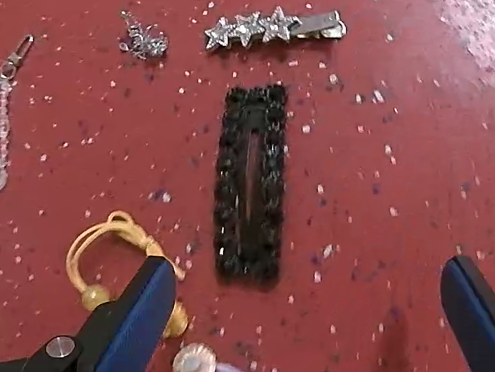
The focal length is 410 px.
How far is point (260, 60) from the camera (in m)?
0.18
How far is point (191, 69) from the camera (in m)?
0.18
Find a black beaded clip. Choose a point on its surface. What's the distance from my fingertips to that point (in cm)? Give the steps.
Where the fingertips would meet: at (309, 268), depth ≈ 12.9 cm
Black beaded clip: at (248, 194), depth ≈ 16.6 cm
Forward = object depth - fingertip depth = 16.6 - 12.9 = 3.7 cm
Right of the fingertips ≈ -2.4 cm
Down from the fingertips ≈ -2.0 cm
Straight-line distance = √(forward² + right² + down²) = √(3.7² + (-2.4)² + (-2.0)²) = 4.8 cm
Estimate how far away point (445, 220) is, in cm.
15.4
